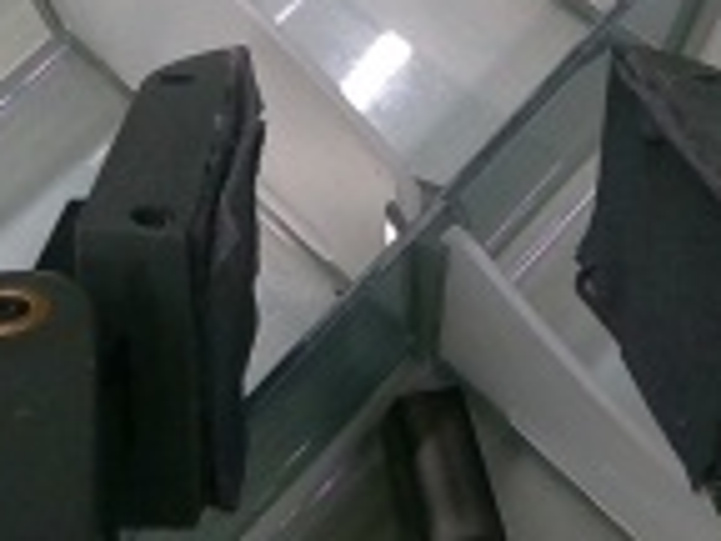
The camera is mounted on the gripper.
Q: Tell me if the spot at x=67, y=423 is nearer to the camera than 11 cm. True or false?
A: true
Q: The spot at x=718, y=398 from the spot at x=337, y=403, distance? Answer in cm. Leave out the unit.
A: 5.0
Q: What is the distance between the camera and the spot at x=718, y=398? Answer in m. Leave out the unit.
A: 0.069
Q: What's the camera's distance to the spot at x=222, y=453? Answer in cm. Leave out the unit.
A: 7.5
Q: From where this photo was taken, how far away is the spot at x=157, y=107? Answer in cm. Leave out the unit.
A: 7.9
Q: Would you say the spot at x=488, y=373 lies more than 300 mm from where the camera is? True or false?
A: false
